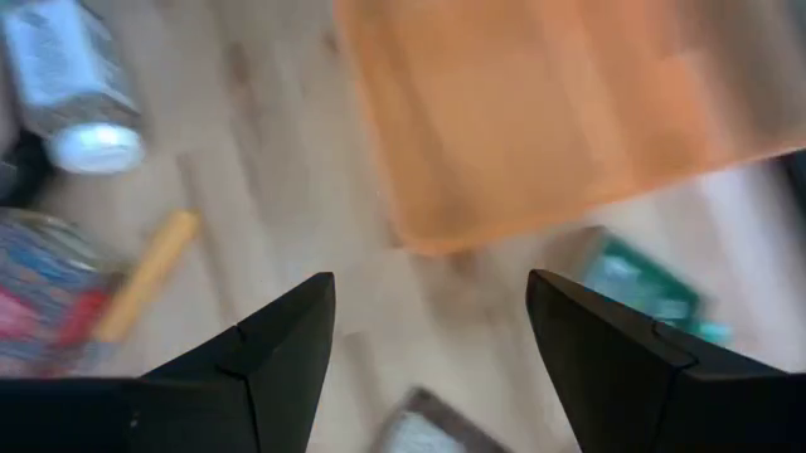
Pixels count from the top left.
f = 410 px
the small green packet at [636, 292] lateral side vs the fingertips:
right
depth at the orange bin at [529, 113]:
0.292 m
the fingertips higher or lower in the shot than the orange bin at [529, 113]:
lower
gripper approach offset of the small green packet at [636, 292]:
0.128 m
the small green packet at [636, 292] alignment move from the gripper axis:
0.136 m to the right / 0.073 m down
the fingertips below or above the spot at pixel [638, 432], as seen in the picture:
above
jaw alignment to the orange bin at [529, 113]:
0.080 m to the right / 0.027 m up
